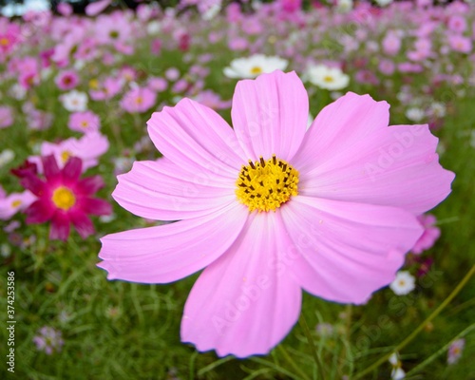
How far from the camera would you say the magenta cosmos flower @ <273, 208> is?
16.0 centimeters.
How far from the camera would you say the pink petal @ <382, 171> is?
14.6 centimeters.
How far from the camera would you say the flower disc florets @ <267, 183> is?
15.8 centimeters.
Estimate the actual length of the magenta cosmos flower @ <273, 208>.
8.0 centimeters.
Give me the longest visible dimension of the pink petal @ <382, 171>.
3.3 centimeters.
open gripper how much for the flower disc florets @ <267, 183>?
1.6 centimeters.
